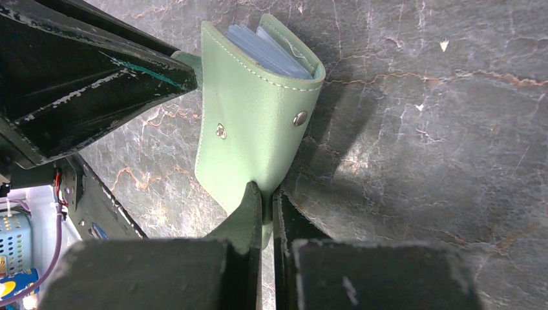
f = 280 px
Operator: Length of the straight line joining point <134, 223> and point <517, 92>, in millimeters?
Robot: 325 millimeters
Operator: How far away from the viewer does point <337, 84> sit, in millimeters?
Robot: 134 millimeters
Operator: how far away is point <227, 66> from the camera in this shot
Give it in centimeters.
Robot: 12.3 centimeters
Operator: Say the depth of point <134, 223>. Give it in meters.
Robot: 0.300 meters
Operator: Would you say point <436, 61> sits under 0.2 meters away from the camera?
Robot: yes
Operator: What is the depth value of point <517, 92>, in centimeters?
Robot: 9.2 centimeters
